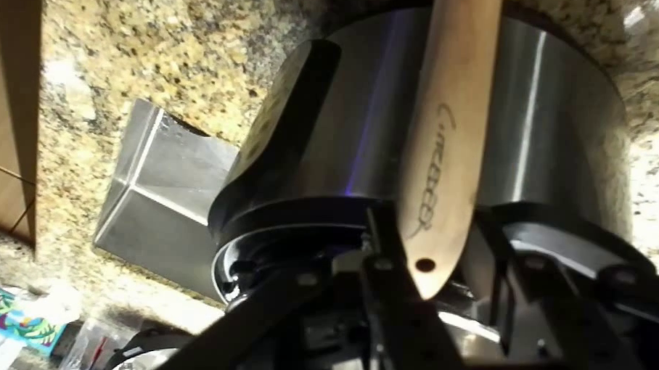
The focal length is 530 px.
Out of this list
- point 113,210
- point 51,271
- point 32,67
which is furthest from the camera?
point 32,67

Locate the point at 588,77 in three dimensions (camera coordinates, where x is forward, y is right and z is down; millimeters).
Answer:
(295, 144, -60)

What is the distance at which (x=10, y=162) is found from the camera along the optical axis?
1155 mm

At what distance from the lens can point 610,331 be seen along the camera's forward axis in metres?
0.094

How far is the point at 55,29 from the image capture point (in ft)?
1.561

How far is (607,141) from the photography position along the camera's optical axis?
0.291 metres

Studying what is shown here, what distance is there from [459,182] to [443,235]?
1.6cm

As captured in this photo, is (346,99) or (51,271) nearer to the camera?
(346,99)

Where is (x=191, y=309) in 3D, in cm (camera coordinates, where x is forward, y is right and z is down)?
(104.2, -26.9, 24.4)

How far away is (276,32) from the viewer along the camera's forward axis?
406 mm

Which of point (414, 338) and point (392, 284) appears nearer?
point (414, 338)

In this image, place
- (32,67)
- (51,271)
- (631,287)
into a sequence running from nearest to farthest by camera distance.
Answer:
(631,287) → (51,271) → (32,67)

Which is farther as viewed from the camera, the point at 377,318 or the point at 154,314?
the point at 154,314

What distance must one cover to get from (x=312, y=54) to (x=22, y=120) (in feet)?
3.708

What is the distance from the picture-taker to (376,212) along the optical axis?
16.4 cm

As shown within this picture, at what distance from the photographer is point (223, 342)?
0.322 feet

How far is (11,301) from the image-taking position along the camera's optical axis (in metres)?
1.307

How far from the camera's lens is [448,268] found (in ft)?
0.513

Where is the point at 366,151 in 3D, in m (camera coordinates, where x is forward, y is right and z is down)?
(0.251, 0.018, -0.016)

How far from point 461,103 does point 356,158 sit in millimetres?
105

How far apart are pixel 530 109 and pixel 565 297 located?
18.4cm

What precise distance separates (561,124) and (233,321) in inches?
8.91

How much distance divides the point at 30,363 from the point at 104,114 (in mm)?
1165
